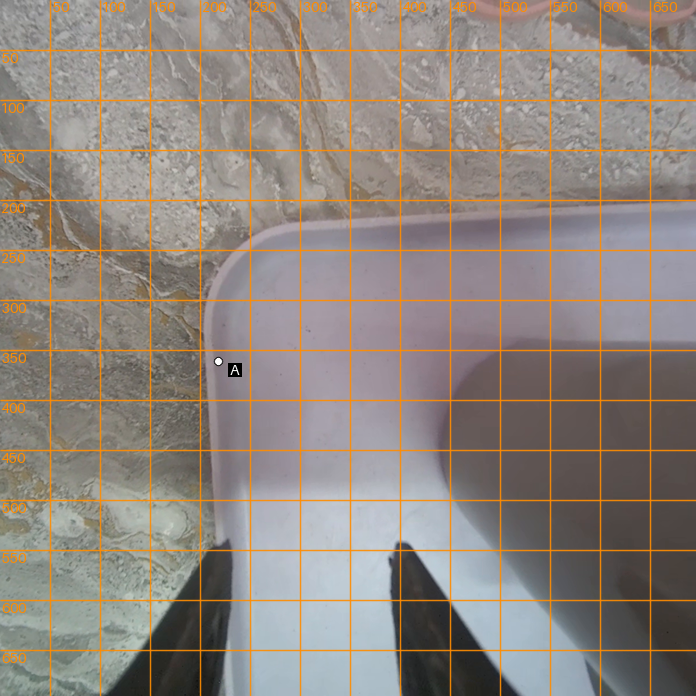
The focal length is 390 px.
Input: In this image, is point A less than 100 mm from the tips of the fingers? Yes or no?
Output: yes
